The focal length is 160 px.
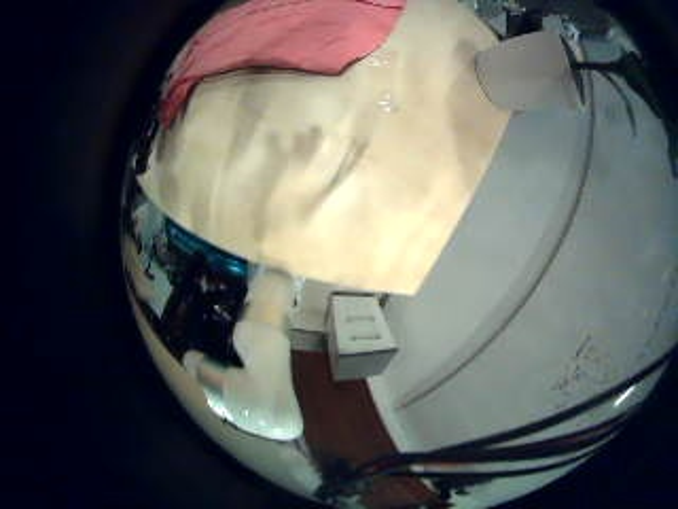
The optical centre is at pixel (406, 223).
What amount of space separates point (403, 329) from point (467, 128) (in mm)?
1236

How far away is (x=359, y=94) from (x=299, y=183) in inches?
6.70

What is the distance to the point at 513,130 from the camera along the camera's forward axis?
0.719 meters

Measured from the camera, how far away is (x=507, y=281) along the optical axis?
617 millimetres

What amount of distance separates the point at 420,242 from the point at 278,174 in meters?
0.309

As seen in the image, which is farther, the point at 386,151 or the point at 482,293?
the point at 482,293

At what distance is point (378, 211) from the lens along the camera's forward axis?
11.53 inches

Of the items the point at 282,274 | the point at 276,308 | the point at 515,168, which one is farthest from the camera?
the point at 515,168

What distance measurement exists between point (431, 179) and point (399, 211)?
0.091m

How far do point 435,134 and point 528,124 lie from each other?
820 mm

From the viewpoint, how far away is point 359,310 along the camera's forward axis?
1.078 metres

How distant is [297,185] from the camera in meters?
0.218

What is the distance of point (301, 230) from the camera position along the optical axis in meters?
0.246

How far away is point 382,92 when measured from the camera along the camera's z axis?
21.2 centimetres

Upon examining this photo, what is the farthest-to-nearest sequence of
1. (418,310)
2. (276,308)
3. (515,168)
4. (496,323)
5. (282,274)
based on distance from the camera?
(418,310)
(515,168)
(496,323)
(282,274)
(276,308)

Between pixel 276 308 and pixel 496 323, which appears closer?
pixel 276 308

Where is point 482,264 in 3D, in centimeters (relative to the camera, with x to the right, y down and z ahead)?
(37.7, 20.0, 73.9)

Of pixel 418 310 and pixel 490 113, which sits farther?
pixel 418 310

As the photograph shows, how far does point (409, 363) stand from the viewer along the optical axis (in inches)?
35.07

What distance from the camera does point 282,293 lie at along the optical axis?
223 millimetres

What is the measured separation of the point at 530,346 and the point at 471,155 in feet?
2.520

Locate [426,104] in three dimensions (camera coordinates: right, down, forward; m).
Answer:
(0.037, -0.219, 0.249)

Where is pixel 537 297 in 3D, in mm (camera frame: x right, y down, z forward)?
(530, 300, 491)
